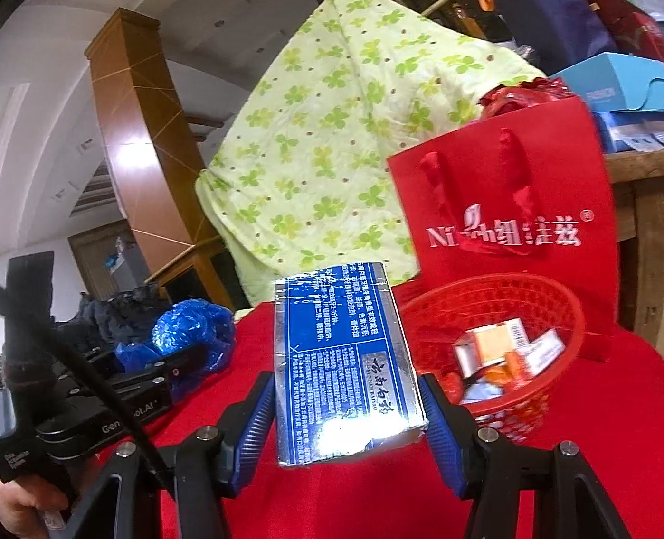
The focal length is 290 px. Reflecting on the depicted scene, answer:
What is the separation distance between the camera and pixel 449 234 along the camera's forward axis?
1.404ft

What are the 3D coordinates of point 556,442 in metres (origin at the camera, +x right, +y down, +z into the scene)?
(0.239, 0.177, 0.198)

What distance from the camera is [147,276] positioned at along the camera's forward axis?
363.1cm

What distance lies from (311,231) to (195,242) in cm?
53.0

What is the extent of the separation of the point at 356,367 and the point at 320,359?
0.02 m

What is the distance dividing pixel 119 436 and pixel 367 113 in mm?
1207

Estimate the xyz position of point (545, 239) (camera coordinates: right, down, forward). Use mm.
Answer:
(260, -44, 287)

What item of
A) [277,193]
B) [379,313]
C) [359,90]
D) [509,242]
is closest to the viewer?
[379,313]

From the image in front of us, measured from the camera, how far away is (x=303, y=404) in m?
0.11

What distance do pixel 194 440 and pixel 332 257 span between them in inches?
41.90

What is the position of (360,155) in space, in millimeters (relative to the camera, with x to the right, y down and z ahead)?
(108, -454, 1098)

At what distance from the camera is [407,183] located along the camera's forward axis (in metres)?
0.46

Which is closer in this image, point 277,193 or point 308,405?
point 308,405

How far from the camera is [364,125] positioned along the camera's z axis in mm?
1062

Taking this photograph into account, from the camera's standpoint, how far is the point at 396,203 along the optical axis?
1.09 meters

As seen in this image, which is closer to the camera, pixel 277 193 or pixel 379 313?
pixel 379 313

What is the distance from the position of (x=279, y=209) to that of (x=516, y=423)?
46.27 inches

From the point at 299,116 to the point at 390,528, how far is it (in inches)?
51.98

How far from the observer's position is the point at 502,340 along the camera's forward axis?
0.29m

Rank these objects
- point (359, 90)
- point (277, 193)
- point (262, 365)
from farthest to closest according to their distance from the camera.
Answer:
point (277, 193), point (359, 90), point (262, 365)

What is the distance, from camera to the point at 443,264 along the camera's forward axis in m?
0.46

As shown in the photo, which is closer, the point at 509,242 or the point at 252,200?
the point at 509,242

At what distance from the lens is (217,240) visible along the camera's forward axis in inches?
52.52
